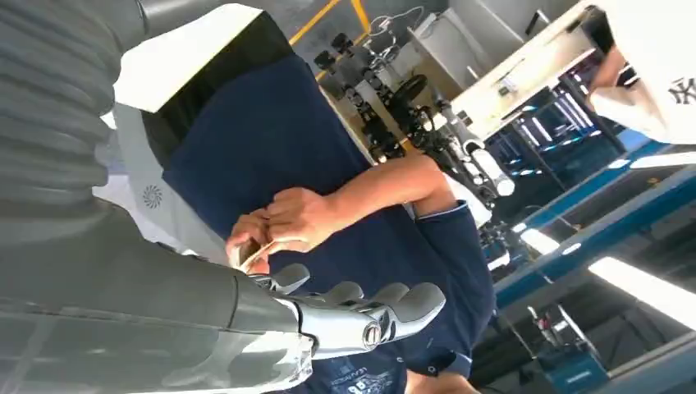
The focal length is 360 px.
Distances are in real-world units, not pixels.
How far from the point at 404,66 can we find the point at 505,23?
0.802m

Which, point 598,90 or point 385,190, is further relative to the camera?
point 598,90

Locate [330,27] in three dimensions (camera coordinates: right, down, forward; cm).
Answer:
(-10.8, -102.9, 211.1)

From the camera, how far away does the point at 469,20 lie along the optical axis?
8.770ft

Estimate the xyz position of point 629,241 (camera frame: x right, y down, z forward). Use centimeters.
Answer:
(271.1, 40.6, 339.5)

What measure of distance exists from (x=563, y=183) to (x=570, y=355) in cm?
393.6

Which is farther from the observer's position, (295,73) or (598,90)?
(598,90)

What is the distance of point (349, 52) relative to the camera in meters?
2.165

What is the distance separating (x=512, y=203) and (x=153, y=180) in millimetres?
4916

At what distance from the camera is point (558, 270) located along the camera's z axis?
359.8cm

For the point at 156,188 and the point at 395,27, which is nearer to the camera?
the point at 156,188

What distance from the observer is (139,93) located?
1.792ft

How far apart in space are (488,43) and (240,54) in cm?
251.9

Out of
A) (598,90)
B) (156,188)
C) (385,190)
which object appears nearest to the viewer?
(385,190)

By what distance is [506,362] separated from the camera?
3298 millimetres

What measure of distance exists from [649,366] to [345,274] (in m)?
2.056

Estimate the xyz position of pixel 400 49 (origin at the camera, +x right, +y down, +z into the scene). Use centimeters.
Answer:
(42.8, -124.5, 293.6)

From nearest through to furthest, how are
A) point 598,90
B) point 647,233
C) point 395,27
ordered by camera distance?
point 598,90 < point 395,27 < point 647,233

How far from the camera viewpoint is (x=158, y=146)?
0.711 meters

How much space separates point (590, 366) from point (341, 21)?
228.6 cm

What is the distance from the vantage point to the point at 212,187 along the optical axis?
63.3 centimetres

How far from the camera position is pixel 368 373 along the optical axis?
639 millimetres

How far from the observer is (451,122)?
200.4 centimetres
